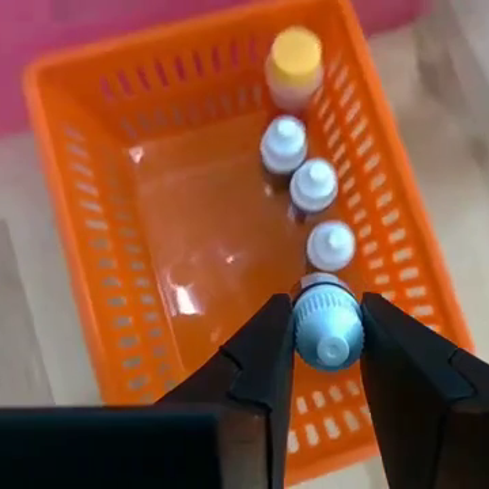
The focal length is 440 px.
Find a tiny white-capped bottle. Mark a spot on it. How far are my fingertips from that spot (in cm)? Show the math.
Where the fingertips would meet: pixel (335, 316), depth: about 10.9 cm
Tiny white-capped bottle: pixel (284, 140), depth: about 15.7 cm
Forward = object depth - fingertip depth = 15.7 - 10.9 = 4.8 cm
Right of the fingertips: about -1.3 cm
Down from the fingertips: about -5.4 cm
Total distance = sqrt(forward^2 + right^2 + down^2) = sqrt(4.8^2 + (-1.3)^2 + (-5.4)^2) = 7.3 cm
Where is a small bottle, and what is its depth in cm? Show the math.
Pixel: (292, 67)
Opposite edges: (265, 69), (322, 69)
Apparent size = 322 - 265 = 57 px
True size: about 1.9 cm
Depth = focal length * true size / apparent size = 440 * 1.9 / 57 = 14.7 cm
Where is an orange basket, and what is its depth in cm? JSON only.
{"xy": [151, 107], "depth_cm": 17.7}
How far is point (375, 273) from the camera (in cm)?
18.0
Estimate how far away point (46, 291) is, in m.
0.189
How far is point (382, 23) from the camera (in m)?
0.205
